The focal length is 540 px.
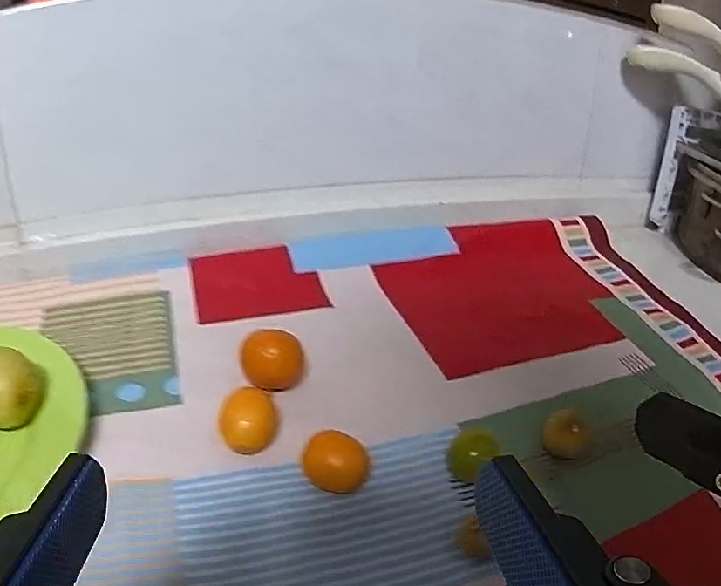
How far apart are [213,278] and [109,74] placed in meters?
0.186

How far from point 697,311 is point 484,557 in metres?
0.371

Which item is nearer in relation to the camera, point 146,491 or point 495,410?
point 146,491

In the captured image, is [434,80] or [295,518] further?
[434,80]

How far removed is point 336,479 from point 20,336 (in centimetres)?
24.3

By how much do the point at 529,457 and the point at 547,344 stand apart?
120 millimetres

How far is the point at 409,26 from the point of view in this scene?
42.4 cm

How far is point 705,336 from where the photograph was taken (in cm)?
41.4

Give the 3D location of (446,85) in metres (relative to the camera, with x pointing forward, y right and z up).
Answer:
(0.466, 0.083, 0.191)

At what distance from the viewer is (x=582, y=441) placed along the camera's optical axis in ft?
0.912

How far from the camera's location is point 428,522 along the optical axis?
247 mm

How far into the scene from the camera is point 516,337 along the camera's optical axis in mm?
391

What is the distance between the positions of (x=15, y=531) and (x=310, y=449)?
0.191 meters

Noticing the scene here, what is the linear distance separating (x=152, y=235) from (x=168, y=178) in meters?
0.051

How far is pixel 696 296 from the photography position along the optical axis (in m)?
0.481

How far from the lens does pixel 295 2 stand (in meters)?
0.382

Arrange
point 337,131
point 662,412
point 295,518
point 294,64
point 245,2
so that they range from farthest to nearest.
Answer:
point 337,131
point 294,64
point 245,2
point 295,518
point 662,412

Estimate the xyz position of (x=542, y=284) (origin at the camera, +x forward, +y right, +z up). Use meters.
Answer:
(0.458, 0.163, 0.008)

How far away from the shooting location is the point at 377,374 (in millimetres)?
346

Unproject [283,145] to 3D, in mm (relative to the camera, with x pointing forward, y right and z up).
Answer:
(442, -63, 127)

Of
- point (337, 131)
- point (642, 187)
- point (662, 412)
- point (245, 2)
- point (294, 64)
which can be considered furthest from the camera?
point (642, 187)

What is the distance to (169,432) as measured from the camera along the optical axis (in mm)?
285

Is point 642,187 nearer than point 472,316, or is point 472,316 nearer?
point 472,316
